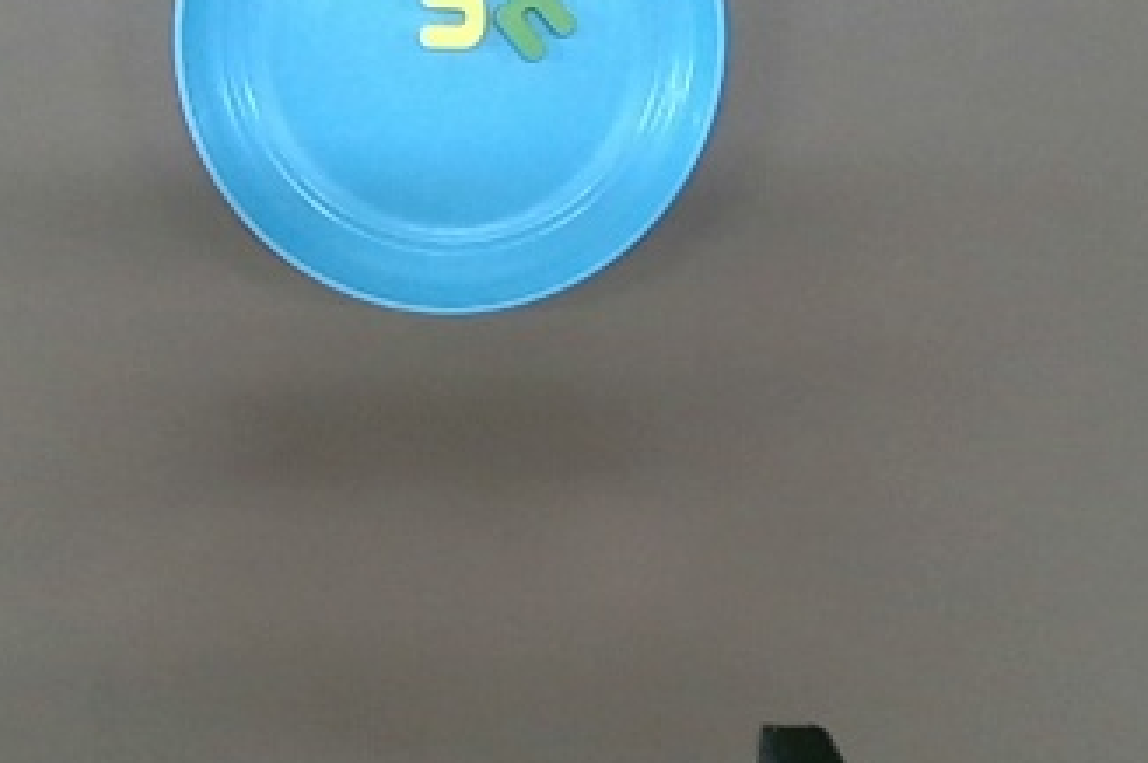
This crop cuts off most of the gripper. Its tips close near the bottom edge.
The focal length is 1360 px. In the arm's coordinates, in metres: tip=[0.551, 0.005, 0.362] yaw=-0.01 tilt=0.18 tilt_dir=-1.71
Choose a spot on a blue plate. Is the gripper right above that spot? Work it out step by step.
Blue plate: pixel (369, 159)
Where the gripper would land: (441, 159)
Error right in the picture ≈ -0.027 m
Error up in the picture ≈ 0.001 m
Picture right, in the arm's axes = (cos(yaw), sin(yaw)) = (cos(-0.01), sin(-0.01)) = (1.000, -0.010)
Picture up, in the arm's axes = (-sin(yaw), cos(yaw)) = (0.010, 1.000)
Move = error right × picture right + error up × picture up = -0.027 × (1.000, -0.010) + 0.001 × (0.010, 1.000) = (-0.027, 0.001) m
Target = tip + move = (0.551, 0.005) + (-0.027, 0.001) = (0.524, 0.006) m
Length of the move = √((-0.027)² + 0.001²) = 0.027 m
Lined up (within 0.02 m)? 0.027 ≥ 0.02, so no
